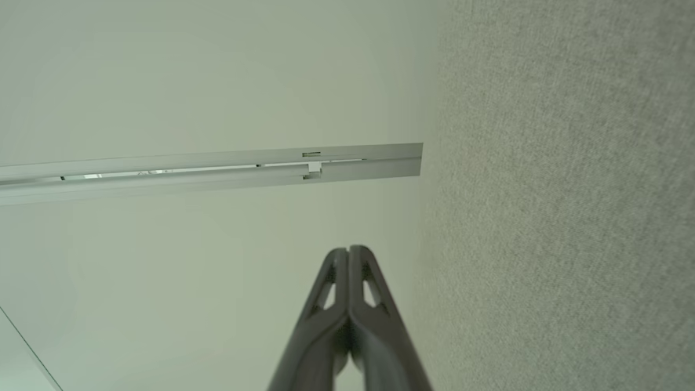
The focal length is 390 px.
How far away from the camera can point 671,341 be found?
0.14m

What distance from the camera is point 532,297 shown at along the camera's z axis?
0.707ft

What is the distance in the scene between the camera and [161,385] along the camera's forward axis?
3.266 ft

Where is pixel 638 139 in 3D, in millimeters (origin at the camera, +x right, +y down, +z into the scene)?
(109, -21, 148)

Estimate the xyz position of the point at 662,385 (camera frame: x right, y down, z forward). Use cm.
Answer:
(11.7, 7.0, 13.8)

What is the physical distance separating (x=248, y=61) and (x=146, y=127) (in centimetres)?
21.5

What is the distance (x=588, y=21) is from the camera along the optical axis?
0.17 metres

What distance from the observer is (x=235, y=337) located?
956 millimetres

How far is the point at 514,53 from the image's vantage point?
0.23 meters

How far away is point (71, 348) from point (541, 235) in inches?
42.44

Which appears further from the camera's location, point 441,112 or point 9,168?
point 9,168

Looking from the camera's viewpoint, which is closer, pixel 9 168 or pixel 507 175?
pixel 507 175

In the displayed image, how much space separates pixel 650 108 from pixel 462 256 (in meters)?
0.19

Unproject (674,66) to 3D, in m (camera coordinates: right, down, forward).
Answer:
(0.110, -0.043, 0.134)

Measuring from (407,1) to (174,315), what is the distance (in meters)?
0.81

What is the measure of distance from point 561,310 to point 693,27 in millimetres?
130

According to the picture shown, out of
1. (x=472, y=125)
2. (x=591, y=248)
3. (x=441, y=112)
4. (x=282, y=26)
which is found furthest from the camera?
(x=282, y=26)

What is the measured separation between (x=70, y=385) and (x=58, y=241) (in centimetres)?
48.5

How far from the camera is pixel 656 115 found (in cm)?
14.1

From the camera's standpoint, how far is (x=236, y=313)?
915 mm

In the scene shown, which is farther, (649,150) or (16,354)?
(16,354)

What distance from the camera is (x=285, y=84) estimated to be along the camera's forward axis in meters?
0.68

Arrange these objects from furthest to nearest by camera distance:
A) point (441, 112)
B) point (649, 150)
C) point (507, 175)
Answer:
point (441, 112) → point (507, 175) → point (649, 150)
